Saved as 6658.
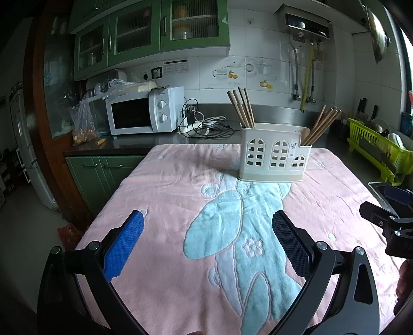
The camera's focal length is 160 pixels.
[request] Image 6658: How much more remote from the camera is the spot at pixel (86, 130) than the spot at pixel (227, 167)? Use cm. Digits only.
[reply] 34.7
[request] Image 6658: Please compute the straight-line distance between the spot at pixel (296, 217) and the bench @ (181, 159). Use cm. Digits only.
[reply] 38.9
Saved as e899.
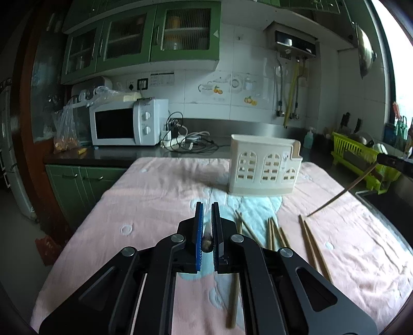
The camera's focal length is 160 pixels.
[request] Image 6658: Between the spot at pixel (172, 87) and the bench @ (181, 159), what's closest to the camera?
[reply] bench @ (181, 159)
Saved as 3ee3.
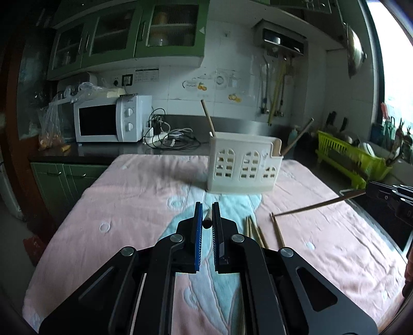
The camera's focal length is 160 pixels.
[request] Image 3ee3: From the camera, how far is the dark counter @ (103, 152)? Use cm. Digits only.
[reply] 63.6
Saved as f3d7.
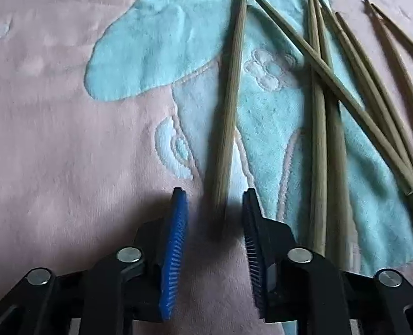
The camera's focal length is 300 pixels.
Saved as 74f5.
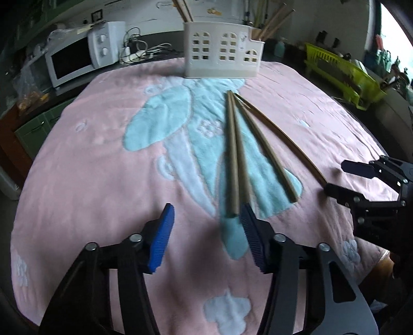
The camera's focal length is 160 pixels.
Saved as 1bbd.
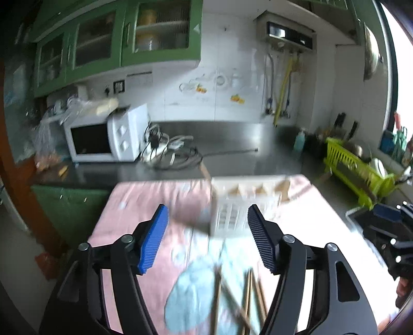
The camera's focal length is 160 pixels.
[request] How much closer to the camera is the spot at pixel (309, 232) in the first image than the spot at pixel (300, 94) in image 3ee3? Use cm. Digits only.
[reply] 75.3
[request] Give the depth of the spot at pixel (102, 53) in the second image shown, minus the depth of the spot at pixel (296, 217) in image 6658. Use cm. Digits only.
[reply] 31.1
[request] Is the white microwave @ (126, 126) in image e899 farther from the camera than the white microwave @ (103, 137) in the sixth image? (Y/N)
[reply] Y
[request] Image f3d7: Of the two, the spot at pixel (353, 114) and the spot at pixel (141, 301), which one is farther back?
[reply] spot at pixel (353, 114)
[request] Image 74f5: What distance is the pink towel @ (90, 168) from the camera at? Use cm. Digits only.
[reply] 15.8
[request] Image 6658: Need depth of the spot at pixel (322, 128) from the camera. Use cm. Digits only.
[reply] 29.5
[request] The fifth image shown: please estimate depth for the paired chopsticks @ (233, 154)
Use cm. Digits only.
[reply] 17.7
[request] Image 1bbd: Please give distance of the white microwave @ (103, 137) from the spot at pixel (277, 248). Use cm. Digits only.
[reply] 80.6
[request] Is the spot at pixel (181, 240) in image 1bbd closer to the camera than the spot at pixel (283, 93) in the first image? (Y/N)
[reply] Y
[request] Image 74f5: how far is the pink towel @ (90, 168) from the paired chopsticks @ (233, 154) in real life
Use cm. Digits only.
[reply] 17.6
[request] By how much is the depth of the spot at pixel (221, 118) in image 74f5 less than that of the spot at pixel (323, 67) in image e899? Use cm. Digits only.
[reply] 55.7
